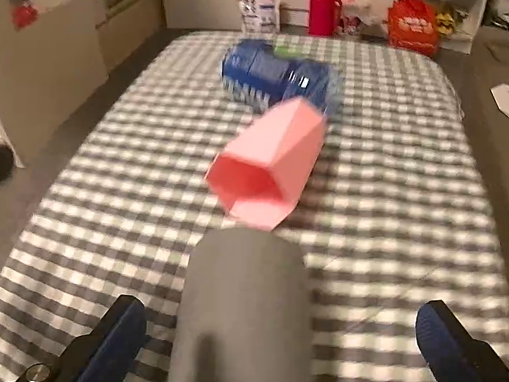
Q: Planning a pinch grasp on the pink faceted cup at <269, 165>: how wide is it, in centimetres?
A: 5.9
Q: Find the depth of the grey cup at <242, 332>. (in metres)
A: 0.145
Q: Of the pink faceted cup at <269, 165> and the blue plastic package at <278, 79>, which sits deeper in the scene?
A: blue plastic package
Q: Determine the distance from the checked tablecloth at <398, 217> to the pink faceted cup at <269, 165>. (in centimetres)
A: 11.6
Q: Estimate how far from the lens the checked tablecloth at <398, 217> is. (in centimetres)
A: 26.8
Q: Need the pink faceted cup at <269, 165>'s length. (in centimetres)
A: 11.2
